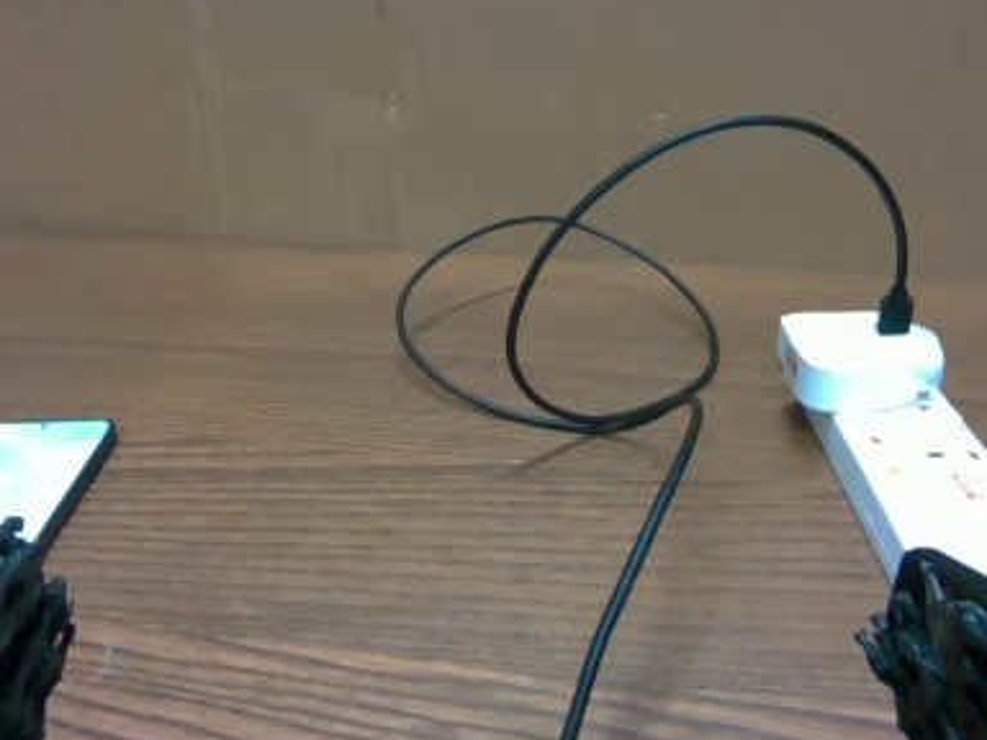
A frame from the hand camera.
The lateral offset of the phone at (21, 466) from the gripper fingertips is 9 inches to the left.
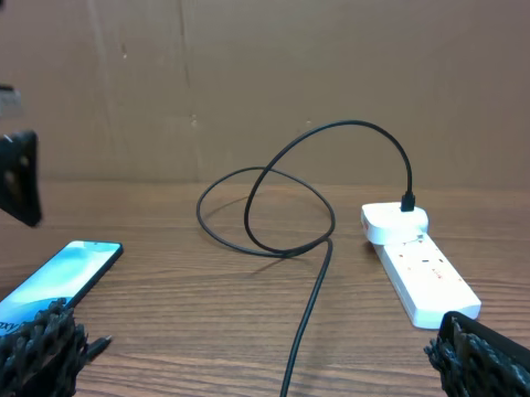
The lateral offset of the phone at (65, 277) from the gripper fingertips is 9 inches to the left.
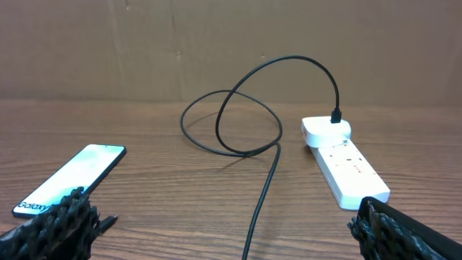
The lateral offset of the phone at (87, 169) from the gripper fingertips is 9 inches to the left.
